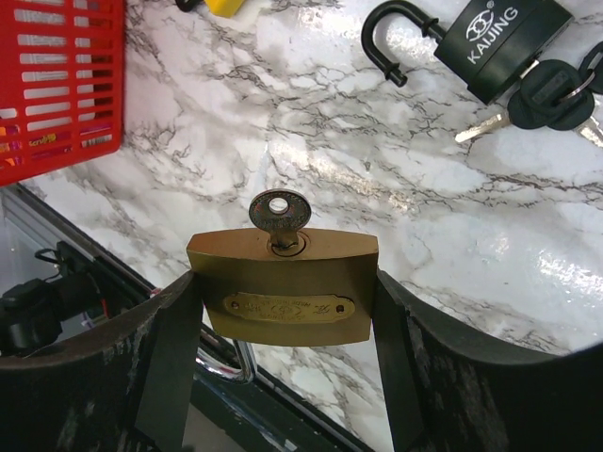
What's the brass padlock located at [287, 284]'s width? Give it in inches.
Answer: 2.6 inches
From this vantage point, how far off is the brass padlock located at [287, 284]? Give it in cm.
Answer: 12.8 centimetres
